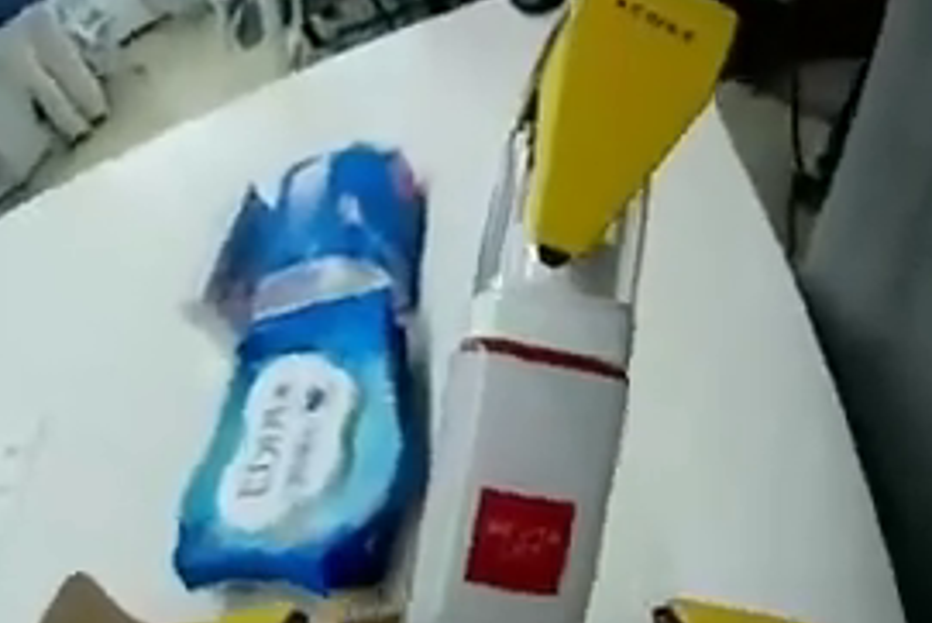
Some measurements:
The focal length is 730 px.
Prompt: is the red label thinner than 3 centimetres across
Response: yes

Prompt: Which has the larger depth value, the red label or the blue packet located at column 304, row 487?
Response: the blue packet

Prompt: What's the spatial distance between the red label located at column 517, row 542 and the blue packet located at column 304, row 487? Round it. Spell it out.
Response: twenty-six centimetres

